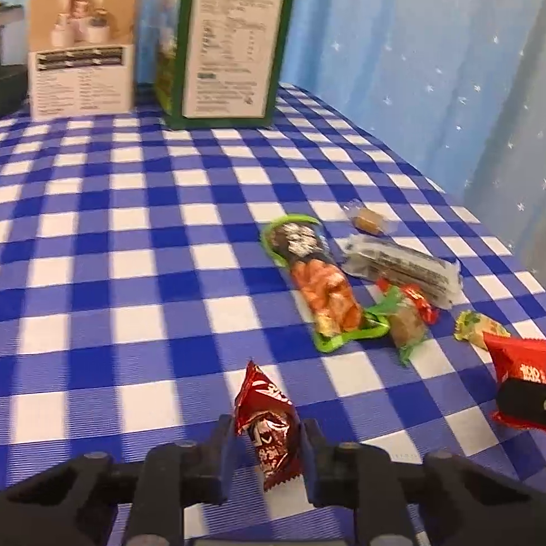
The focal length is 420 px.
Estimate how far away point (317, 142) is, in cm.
45.8
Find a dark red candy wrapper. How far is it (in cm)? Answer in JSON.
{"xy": [264, 411], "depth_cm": 15.7}
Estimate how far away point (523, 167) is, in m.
0.808
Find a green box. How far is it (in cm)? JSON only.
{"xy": [224, 23], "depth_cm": 35.4}
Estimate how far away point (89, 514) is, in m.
0.072
